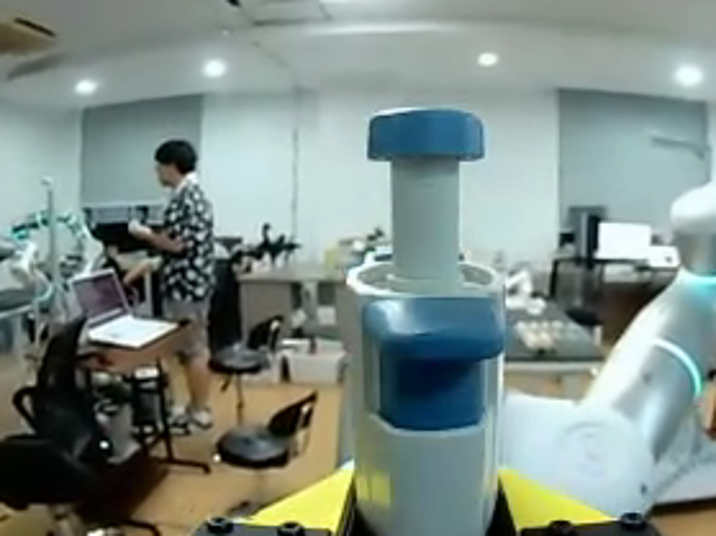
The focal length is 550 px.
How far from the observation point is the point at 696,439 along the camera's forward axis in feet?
6.89

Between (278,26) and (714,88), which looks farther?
(714,88)

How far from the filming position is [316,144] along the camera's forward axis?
5.29m

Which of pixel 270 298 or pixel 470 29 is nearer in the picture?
pixel 470 29

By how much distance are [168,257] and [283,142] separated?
277.3 centimetres

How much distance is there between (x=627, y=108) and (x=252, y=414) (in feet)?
14.87

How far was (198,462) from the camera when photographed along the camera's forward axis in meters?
2.51

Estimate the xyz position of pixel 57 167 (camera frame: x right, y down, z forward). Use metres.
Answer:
(-3.491, -1.134, 5.538)

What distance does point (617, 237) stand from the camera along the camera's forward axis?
4804 millimetres

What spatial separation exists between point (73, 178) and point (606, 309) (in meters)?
6.07

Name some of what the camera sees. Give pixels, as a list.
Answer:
- blue-and-white pipette [424, 475]

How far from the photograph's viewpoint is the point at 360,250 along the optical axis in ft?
13.51

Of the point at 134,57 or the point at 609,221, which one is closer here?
the point at 134,57

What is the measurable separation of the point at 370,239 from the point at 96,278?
8.209ft

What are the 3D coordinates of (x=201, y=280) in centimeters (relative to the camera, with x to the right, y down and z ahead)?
(-85.0, 6.9, 287.3)

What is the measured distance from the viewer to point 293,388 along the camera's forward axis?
3.69 metres

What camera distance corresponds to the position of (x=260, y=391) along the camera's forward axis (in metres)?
3.63

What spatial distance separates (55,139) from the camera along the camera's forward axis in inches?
214.97
